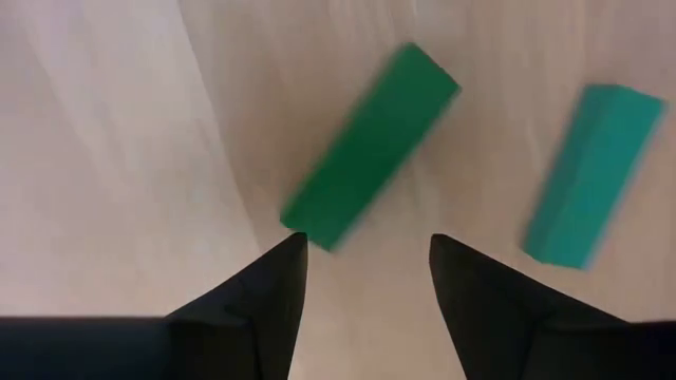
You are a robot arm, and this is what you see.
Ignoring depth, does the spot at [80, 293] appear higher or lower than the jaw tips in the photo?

Lower.

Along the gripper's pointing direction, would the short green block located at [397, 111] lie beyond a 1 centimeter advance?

Yes.

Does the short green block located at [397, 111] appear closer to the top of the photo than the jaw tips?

Yes.

